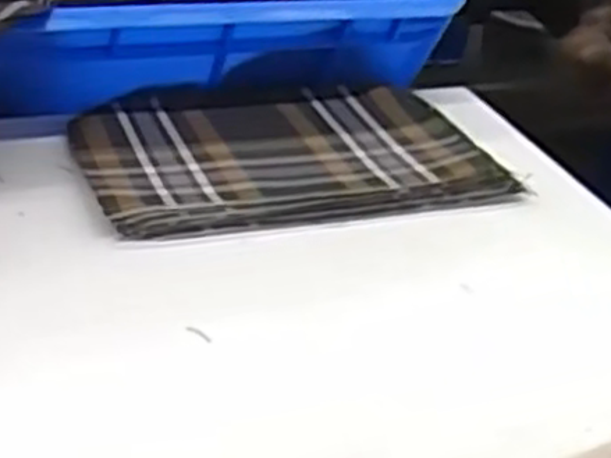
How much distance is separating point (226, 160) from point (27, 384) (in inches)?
7.96

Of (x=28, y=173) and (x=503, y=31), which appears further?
(x=503, y=31)

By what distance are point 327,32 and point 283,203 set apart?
17.0cm

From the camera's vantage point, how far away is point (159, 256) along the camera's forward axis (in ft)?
1.784

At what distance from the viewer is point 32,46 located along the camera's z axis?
2.015 feet

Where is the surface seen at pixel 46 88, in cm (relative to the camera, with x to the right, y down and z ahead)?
(-17.2, -9.3, 65.1)

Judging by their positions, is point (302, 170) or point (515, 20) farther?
point (515, 20)

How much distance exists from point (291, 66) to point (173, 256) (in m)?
0.233

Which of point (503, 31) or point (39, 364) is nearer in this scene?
point (39, 364)

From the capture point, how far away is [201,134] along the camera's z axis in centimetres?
63.6

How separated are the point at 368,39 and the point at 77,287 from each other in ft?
1.052

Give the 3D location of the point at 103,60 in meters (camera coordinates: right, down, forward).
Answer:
(-0.134, -0.112, 0.653)

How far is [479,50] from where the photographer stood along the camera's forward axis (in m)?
1.170

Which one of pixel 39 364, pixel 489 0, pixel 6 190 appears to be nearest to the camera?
pixel 39 364

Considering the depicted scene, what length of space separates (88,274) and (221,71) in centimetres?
24.6

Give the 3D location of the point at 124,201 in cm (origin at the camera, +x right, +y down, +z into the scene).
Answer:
(-10.2, -1.6, 55.5)

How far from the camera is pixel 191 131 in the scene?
2.096ft

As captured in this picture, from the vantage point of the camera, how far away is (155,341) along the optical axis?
484 mm

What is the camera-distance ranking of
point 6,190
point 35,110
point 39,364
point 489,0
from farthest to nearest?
point 489,0, point 35,110, point 6,190, point 39,364

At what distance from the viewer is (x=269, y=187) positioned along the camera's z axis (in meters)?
0.595

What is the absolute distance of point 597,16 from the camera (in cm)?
102.6

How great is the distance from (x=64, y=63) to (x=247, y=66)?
0.137 meters

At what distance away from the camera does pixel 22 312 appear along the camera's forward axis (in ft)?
1.581
